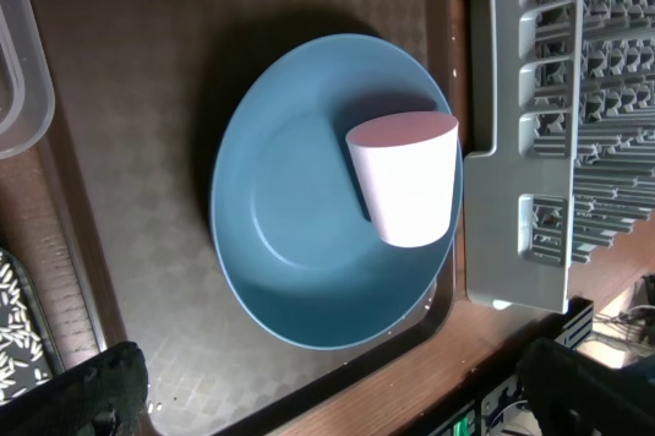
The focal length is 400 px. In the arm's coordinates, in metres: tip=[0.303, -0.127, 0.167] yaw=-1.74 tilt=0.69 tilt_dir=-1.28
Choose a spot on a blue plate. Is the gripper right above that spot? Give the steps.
Blue plate: at (326, 285)
Where the gripper would land: (154, 237)
Error right in the image ≈ 0.120 m
Error up in the image ≈ -0.051 m
Image right, in the arm's axes = (cos(yaw), sin(yaw)) = (cos(-1.74), sin(-1.74)) = (-0.168, -0.986)
Image up, in the arm's axes = (-sin(yaw), cos(yaw)) = (0.986, -0.168)
Move = error right × image right + error up × image up = 0.120 × (-0.168, -0.986) + (-0.051) × (0.986, -0.168) = (-0.070, -0.110) m
Goal = tip + move = (0.303, -0.127) + (-0.070, -0.110) = (0.233, -0.237) m
Length of the move = √((-0.070)² + (-0.110)²) = 0.130 m
Lined up (within 0.02 m)? 0.130 ≥ 0.02, so no
